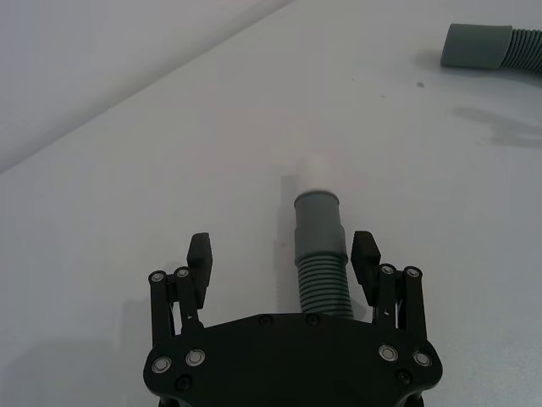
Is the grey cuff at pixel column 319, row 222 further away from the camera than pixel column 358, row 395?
Yep.
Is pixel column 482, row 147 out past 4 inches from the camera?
Yep.
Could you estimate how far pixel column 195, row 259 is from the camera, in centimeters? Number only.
15.2
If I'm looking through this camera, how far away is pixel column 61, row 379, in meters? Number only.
0.159
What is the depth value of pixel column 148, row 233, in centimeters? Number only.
20.0
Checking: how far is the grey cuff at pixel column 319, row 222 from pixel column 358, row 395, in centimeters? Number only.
8.0
